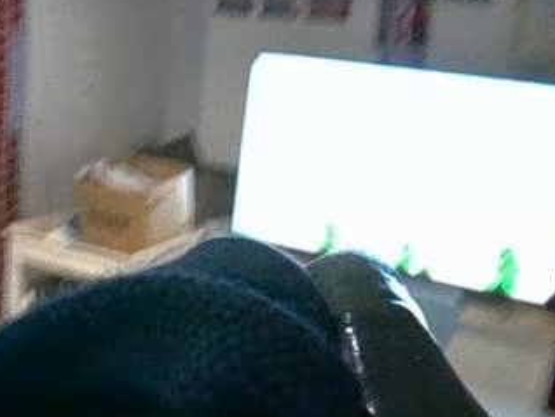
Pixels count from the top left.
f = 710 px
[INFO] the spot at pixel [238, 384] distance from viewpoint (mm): 57
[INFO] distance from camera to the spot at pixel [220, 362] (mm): 58
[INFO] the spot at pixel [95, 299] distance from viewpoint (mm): 61
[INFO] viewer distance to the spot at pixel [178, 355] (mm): 60
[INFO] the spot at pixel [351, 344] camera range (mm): 69
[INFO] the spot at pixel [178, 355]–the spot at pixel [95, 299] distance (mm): 9
